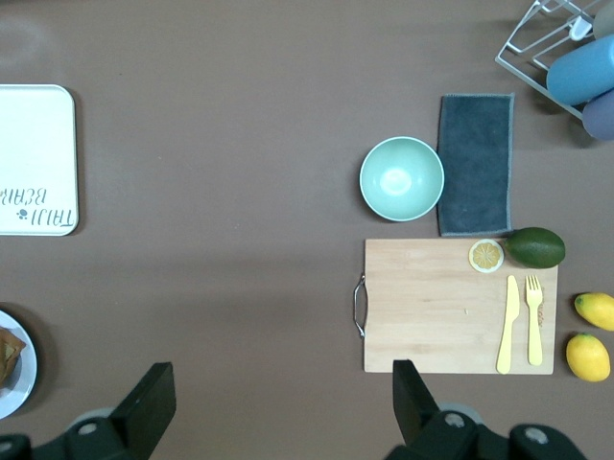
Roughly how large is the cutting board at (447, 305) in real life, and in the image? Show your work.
True size ≈ 32.5 cm
Edge pixels: (366, 304), (555, 307)
Size in pixels = sqrt((555 - 366)^2 + (307 - 304)^2) = 189 px
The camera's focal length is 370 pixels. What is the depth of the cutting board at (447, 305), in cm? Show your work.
Distance = focal length * true size / size in pixels = 370 * 32.5 / 189 = 63.6 cm
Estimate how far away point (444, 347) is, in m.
0.644
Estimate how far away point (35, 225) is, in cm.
66.7
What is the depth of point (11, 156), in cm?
66.0
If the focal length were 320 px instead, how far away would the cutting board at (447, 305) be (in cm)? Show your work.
Distance = focal length * true size / size in pixels = 320 * 32.5 / 189 = 55.0 cm
